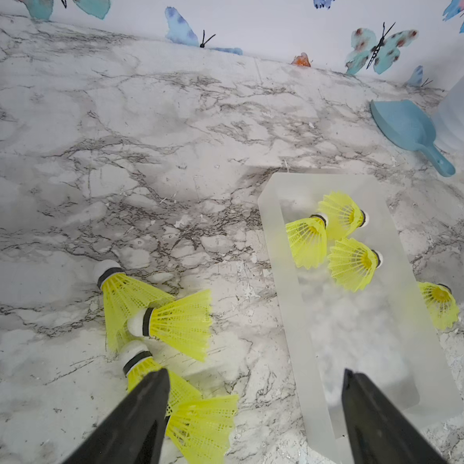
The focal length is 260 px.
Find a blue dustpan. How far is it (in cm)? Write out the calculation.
Location: (406, 125)
Endpoints: (378, 101), (453, 165)
Size in pixels = √((453 - 378)² + (165 - 101)²) = 99 px
Physical size ≈ 18.8 cm
Depth = focal length · physical size / size in pixels = 260 · 18.8 / 99 = 49.4 cm
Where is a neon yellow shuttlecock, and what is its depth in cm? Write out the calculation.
Location: (353, 260)
Endpoints: (339, 284), (364, 244)
Size in pixels = √((364 - 339)² + (284 - 244)²) = 47 px
Physical size ≈ 5.9 cm
Depth = focal length · physical size / size in pixels = 260 · 5.9 / 47 = 32.6 cm
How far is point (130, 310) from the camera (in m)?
0.22
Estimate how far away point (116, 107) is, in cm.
35.1
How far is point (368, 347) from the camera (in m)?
0.34
